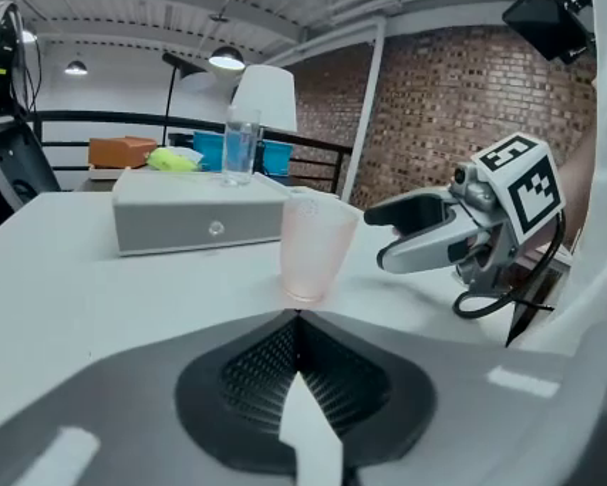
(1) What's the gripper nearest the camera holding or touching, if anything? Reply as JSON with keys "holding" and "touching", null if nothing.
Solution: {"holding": null, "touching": null}
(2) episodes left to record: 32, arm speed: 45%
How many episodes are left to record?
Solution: There are 32 episodes left to record.
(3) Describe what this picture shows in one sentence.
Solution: A wrist camera view over a white table with a pale pink translucent cup, a light grey box with a clear glass on it, and another robot gripper with black-and-white markers on the right, with a brick wall behind.
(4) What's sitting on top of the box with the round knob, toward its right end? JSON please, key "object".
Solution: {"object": "clear drinking glass"}
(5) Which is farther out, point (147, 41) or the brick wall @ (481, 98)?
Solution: point (147, 41)
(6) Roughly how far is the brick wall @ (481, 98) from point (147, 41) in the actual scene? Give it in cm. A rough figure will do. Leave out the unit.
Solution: 584
